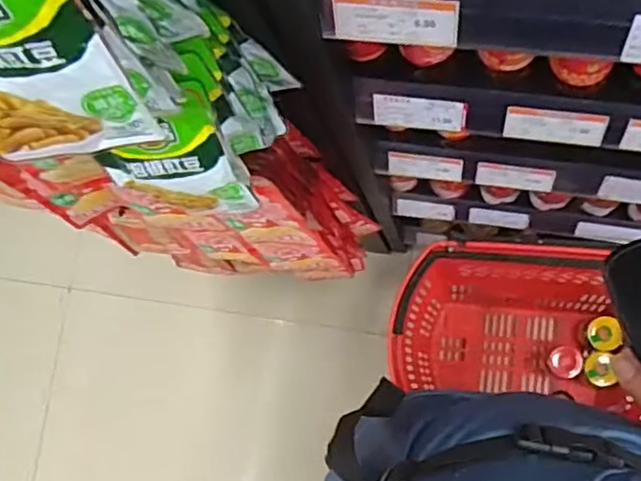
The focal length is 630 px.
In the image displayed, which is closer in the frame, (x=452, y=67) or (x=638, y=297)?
(x=638, y=297)

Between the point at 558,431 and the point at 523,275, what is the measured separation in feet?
2.426

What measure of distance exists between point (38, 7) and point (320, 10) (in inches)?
9.30

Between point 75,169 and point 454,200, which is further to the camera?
point 454,200

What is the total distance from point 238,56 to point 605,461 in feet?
1.288

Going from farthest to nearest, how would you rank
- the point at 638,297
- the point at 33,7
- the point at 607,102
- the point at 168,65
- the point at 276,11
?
the point at 607,102 > the point at 276,11 > the point at 168,65 > the point at 638,297 > the point at 33,7

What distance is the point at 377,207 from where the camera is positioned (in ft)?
3.293

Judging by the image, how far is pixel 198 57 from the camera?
18.24 inches

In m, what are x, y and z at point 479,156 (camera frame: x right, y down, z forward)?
(0.195, -0.101, 0.775)

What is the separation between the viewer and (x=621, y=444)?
347 mm

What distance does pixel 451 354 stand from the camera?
1.244 meters

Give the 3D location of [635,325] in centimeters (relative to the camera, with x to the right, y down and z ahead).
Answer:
(19.8, 5.4, 38.0)

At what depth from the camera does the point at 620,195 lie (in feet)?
2.502

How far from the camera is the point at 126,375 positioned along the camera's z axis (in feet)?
5.033

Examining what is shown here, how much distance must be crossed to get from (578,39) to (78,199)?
575 mm

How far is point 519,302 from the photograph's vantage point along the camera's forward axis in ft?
3.952

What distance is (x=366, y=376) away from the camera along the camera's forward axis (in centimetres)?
135.8

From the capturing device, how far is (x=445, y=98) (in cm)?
63.9

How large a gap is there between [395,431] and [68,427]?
3.895ft

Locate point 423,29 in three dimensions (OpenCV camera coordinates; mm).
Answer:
(80, -158, 498)

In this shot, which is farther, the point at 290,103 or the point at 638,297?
the point at 290,103

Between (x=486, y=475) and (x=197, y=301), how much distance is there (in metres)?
1.455

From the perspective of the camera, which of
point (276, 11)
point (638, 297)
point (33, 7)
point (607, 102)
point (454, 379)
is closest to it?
point (33, 7)
